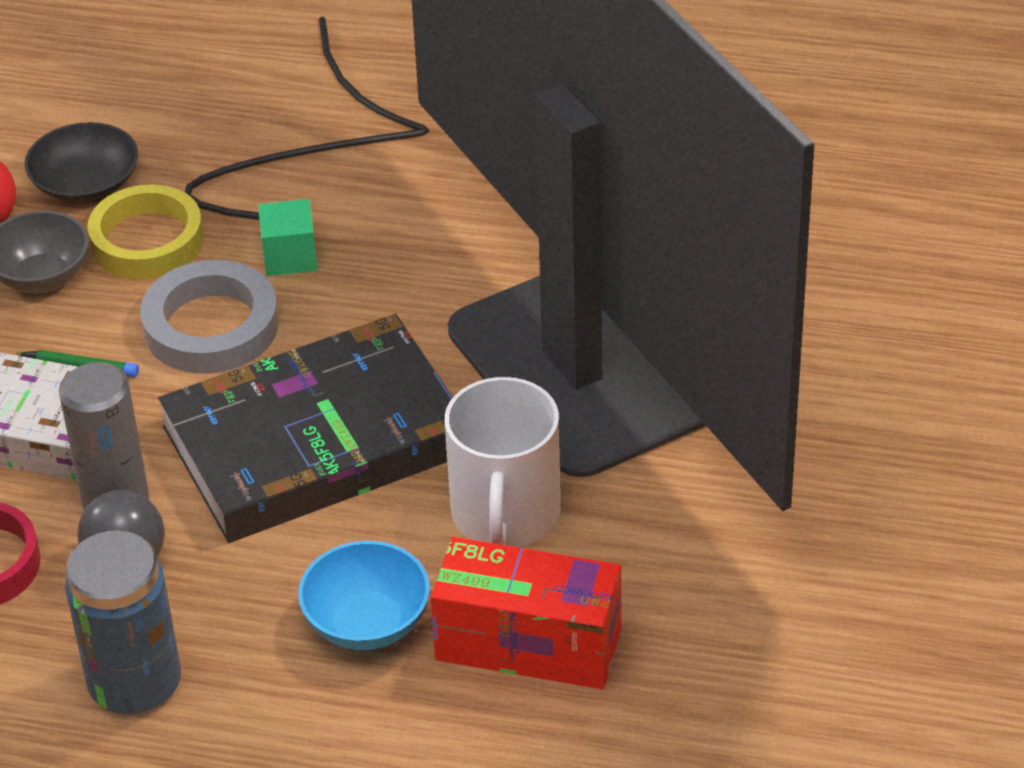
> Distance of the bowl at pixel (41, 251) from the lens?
2.34 m
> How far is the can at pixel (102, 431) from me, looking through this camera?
2.04 m
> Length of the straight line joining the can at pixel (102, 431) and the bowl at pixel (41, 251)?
0.35 m
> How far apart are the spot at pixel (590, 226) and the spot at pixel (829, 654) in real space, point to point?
0.38 m
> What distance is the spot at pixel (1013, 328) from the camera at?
2.24 m
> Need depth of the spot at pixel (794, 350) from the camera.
1.87 m
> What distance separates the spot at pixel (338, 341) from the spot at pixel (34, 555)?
0.31 m
